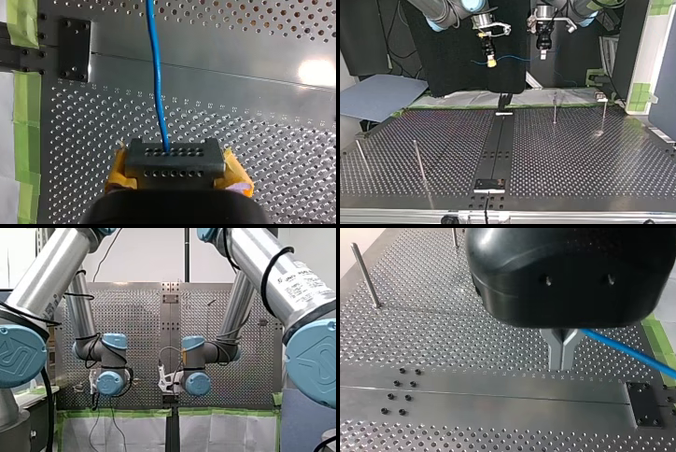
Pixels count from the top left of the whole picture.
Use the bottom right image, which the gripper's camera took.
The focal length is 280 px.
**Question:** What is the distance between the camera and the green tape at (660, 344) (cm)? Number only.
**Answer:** 68.0

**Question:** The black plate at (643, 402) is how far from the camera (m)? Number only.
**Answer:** 0.554

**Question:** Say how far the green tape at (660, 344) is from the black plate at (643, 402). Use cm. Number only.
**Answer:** 19.1

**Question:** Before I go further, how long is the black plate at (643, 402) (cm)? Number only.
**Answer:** 9.5

